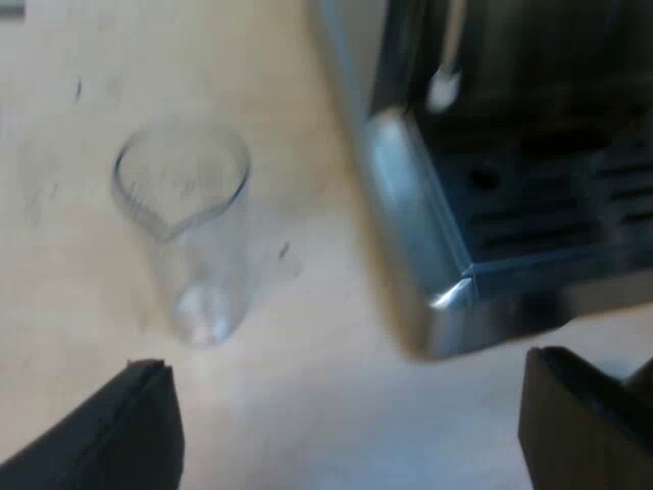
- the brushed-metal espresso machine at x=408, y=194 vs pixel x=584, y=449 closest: Pixel x=584, y=449.
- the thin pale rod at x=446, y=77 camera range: 31.0 cm.
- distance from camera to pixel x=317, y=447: 30.5 cm.
